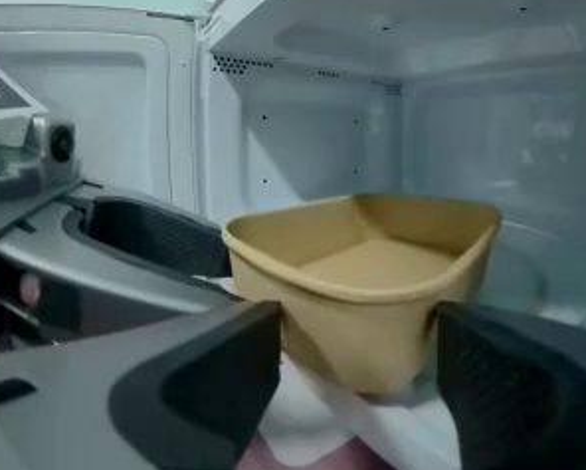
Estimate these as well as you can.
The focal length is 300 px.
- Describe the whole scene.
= A gripper with dark-padded fingers is around an empty tan container inside a pale, box-like space that looks like the inside of a microwave. The walls have small round holes, and what looks like an open door is at the left. Grey and black equipment with a small camera-like part is also visible on the left side.
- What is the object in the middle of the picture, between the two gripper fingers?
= It is an open, empty tan container with a rounded rim.
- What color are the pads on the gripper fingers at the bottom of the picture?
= Black or dark grey
- Estimate the camera's range to the container @ (363,270). [cm]
= 16.3
